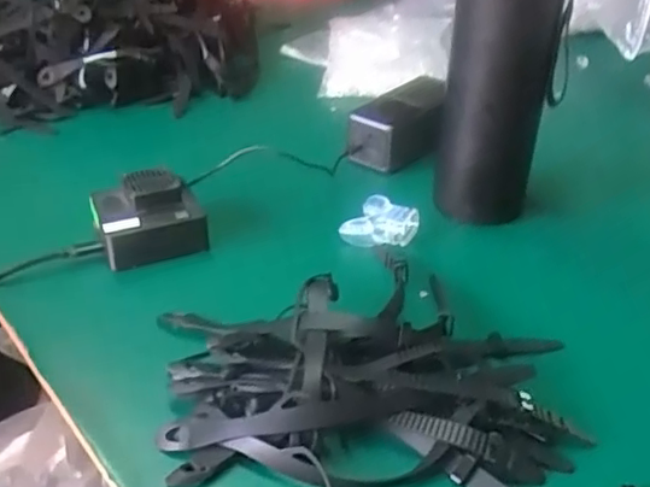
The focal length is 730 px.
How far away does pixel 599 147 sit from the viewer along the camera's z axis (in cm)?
79.2

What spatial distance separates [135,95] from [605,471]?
1.985ft

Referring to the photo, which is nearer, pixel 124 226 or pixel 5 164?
pixel 124 226

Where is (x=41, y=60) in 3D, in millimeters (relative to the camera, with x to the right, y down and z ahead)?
(-313, -202, 795)

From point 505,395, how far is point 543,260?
0.202m

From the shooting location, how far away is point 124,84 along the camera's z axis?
0.778 m

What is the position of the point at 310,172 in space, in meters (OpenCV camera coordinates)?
(-0.012, -0.057, 0.586)

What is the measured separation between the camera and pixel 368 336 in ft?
1.461

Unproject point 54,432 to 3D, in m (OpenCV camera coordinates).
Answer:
(-0.369, 0.258, 0.984)

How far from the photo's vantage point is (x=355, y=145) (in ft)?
2.194

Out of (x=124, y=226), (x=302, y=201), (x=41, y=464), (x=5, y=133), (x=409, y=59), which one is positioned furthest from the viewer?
(x=41, y=464)

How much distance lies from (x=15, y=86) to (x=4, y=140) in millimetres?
70

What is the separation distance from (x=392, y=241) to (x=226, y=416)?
22.0cm

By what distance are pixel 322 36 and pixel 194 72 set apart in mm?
195

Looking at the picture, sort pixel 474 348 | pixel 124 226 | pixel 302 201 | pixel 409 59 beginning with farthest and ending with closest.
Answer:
pixel 409 59, pixel 302 201, pixel 124 226, pixel 474 348

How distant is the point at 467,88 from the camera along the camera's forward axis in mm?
571

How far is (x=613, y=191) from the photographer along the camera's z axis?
0.737 metres

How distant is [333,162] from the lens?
666mm

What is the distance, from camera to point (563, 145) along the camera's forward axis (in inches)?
29.38

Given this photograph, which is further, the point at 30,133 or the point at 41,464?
the point at 41,464

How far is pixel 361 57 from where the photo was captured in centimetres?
83.1

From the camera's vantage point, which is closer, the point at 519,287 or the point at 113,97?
the point at 519,287

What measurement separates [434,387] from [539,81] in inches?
10.63
